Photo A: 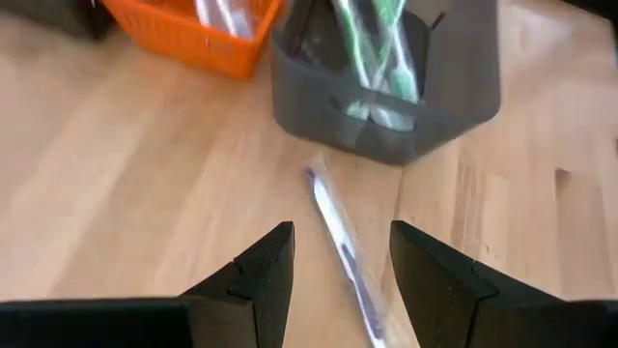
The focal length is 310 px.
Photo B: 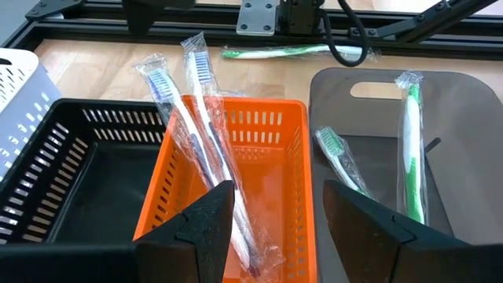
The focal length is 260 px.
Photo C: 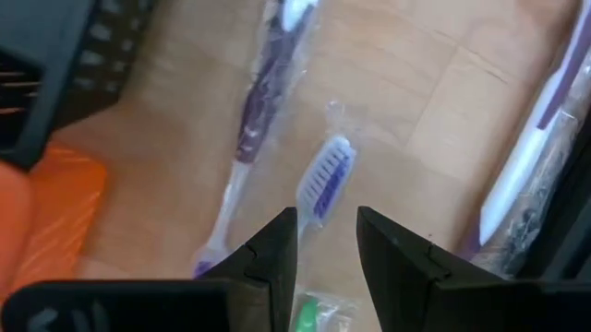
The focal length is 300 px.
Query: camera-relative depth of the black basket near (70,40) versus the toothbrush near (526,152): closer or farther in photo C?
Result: Closer
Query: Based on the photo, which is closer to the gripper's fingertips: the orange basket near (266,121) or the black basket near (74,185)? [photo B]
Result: The orange basket
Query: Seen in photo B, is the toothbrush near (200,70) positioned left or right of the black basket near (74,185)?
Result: Right
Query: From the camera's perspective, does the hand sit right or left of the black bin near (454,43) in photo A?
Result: Left
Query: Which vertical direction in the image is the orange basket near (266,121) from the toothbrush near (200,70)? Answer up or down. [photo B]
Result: Down
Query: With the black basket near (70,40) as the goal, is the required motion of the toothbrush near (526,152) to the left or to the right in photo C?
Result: Left
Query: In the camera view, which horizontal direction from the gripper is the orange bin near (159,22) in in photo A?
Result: Left
